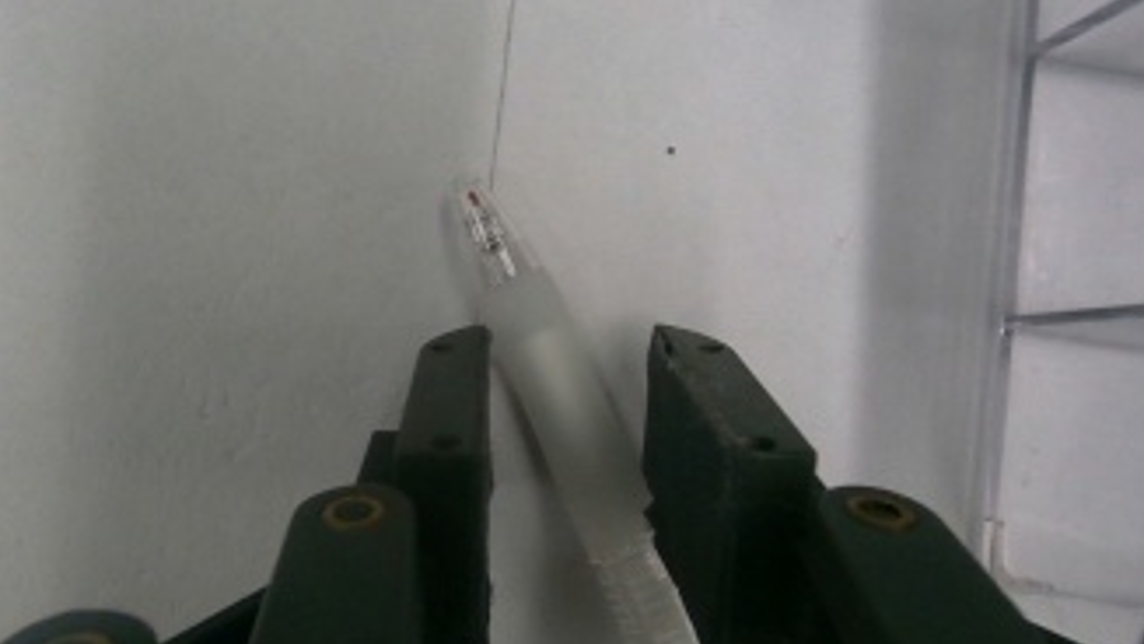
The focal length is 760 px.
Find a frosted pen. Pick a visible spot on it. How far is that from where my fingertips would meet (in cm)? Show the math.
Where the fingertips would meet: at (562, 393), depth: about 11.2 cm
Frosted pen: at (544, 358), depth: about 11.1 cm
Ahead = object depth - fingertip depth = 11.1 - 11.2 = -0.1 cm
Right of the fingertips: about -0.3 cm
Down from the fingertips: about -0.5 cm
Distance = sqrt(ahead^2 + right^2 + down^2) = sqrt((-0.1)^2 + (-0.3)^2 + (-0.5)^2) = 0.6 cm
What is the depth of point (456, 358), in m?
0.09
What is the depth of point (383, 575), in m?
0.06
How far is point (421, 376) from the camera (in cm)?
8.3
